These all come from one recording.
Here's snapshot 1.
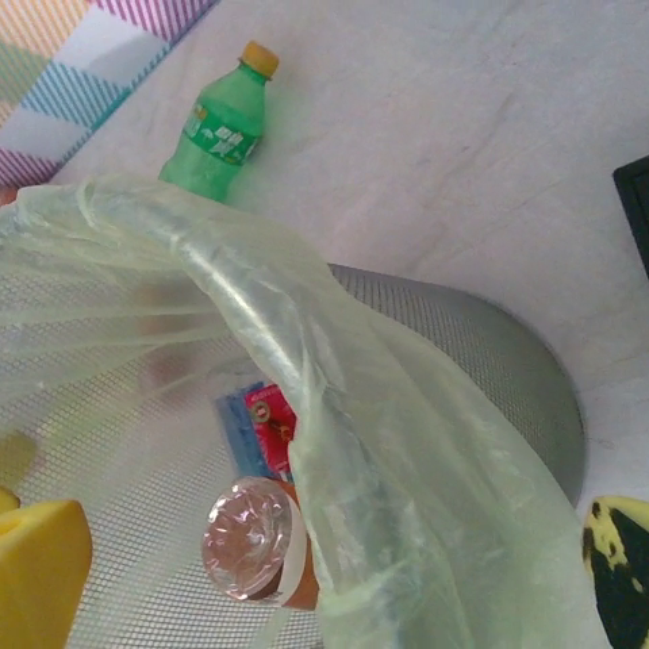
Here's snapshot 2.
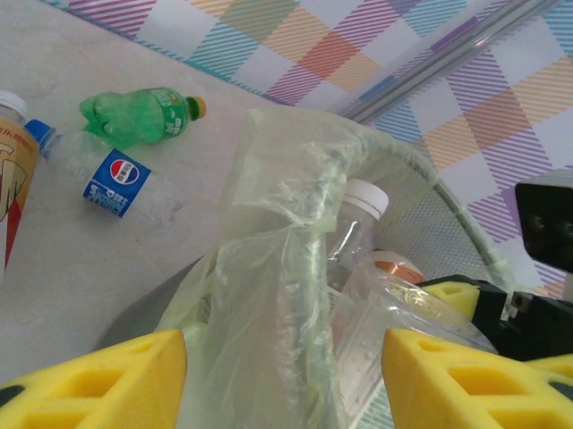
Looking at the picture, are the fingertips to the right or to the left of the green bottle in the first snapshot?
right
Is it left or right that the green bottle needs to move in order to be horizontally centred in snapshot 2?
right
